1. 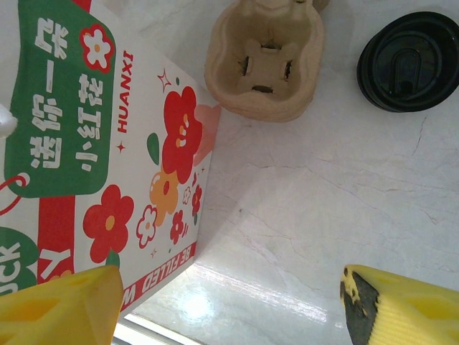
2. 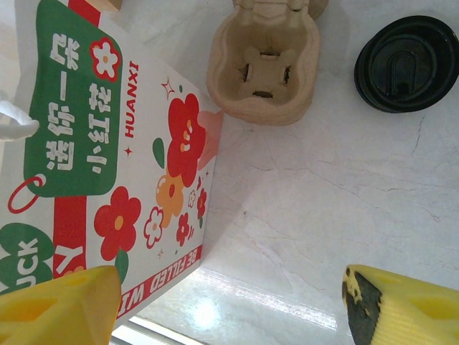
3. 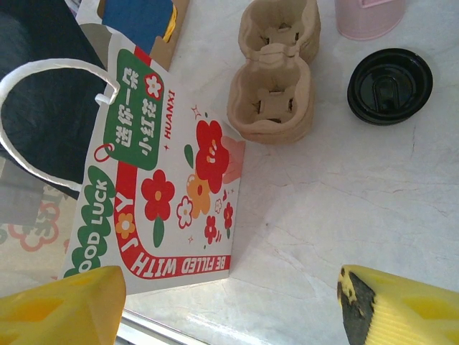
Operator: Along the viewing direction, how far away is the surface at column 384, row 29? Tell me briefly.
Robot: 0.394 meters, roughly.
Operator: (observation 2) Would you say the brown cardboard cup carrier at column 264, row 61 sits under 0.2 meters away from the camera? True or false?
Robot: false
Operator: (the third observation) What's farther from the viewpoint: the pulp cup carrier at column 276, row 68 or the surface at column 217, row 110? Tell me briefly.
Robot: The surface at column 217, row 110 is further.
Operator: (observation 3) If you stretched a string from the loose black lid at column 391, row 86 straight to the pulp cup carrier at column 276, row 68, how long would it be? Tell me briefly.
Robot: 0.147 meters or so.
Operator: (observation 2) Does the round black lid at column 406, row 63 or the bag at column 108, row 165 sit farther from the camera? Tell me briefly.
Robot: The round black lid.
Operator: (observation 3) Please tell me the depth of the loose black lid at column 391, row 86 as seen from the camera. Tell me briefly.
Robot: Depth: 0.355 meters.
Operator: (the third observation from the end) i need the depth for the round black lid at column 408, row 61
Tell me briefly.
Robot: Estimated at 0.282 meters.
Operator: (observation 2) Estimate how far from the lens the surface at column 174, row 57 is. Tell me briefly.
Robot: Estimated at 0.395 meters.
